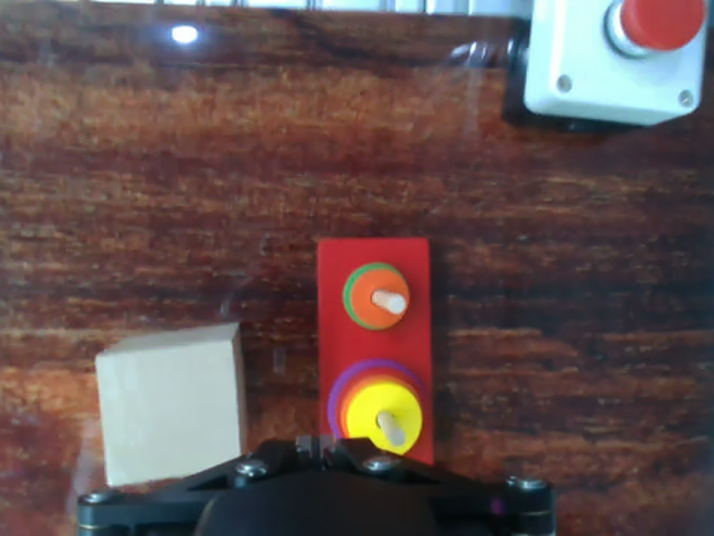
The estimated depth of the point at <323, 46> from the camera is 361 mm.
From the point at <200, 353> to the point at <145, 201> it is 100 mm.
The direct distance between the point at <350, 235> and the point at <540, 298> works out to 112 mm.
